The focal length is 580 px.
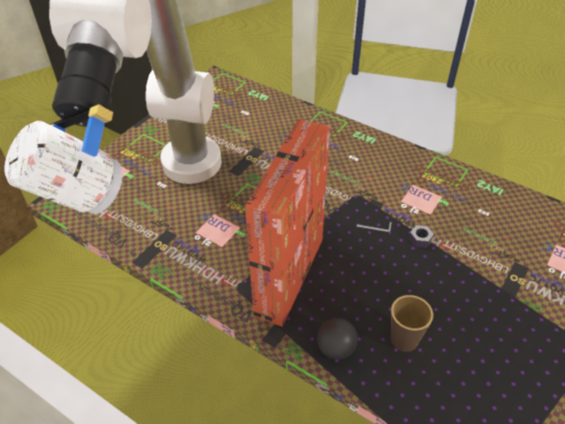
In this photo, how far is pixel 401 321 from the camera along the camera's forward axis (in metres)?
0.983

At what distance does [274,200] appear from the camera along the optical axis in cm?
81.6

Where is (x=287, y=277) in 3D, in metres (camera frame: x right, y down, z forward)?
(0.008, 0.107, 0.935)

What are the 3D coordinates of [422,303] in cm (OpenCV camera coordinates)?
(22.8, 14.9, 94.2)

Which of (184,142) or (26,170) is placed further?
(184,142)

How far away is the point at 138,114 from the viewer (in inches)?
102.56

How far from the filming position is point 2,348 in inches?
14.65

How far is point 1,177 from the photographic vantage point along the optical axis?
2.146 metres

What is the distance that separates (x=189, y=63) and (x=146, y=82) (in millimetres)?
1436

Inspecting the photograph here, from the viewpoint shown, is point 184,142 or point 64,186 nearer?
point 64,186

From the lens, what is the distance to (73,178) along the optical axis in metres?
0.714

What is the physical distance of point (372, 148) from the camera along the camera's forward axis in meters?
1.325

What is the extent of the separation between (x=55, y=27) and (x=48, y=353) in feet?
4.928

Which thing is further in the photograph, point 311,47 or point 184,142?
point 311,47

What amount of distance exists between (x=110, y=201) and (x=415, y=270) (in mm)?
589

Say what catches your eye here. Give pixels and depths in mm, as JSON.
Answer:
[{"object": "box", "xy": [287, 220], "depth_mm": 834}, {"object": "jar", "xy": [62, 169], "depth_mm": 700}, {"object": "ball", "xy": [337, 338], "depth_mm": 917}, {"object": "nut", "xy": [421, 240], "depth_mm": 1109}]

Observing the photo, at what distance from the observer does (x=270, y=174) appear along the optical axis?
85.2cm

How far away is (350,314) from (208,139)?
0.526m
